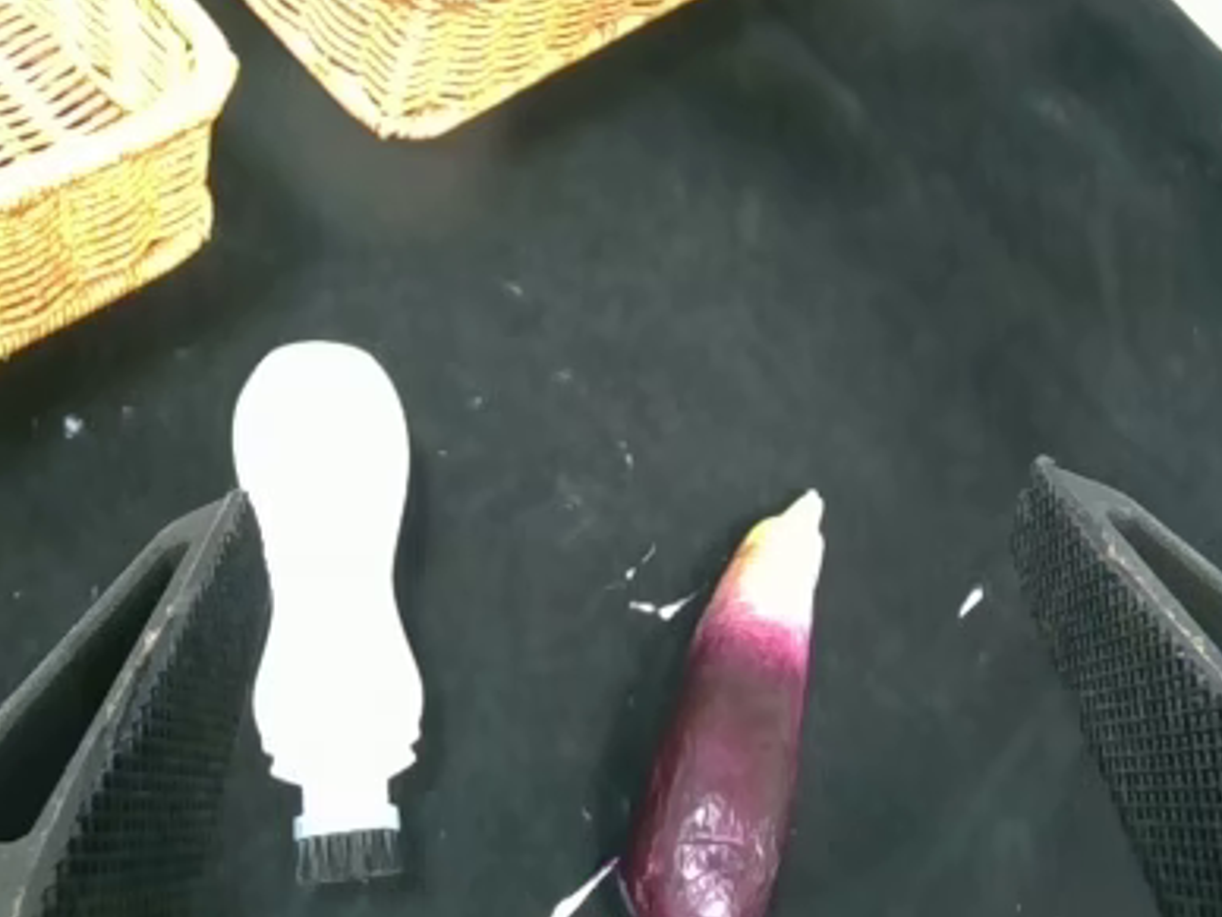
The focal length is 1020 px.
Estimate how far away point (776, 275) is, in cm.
41.0
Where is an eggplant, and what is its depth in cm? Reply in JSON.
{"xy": [697, 868], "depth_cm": 26.4}
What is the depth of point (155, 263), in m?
0.312
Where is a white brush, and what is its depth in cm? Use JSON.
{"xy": [319, 426], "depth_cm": 28.8}
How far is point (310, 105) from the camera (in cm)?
36.0
